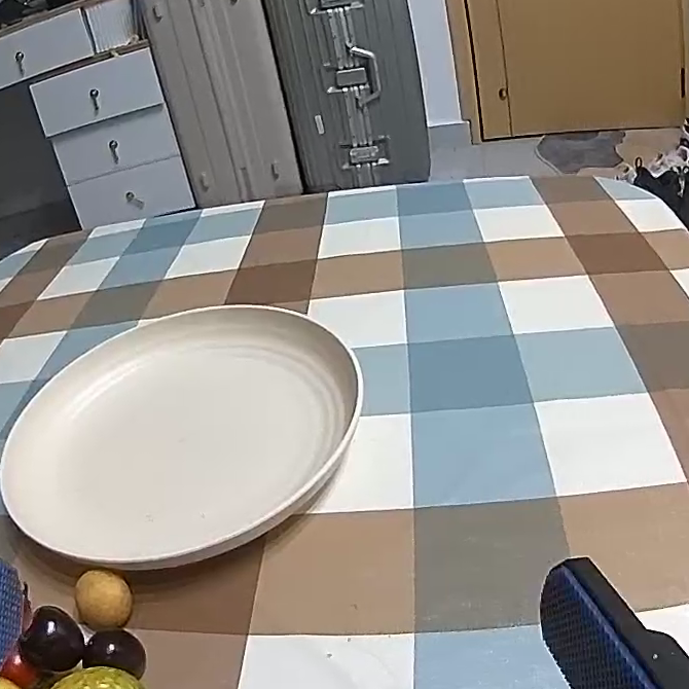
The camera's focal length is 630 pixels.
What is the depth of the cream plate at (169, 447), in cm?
32.8
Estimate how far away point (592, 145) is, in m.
1.84
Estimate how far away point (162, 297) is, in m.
0.49
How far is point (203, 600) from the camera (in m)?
0.26
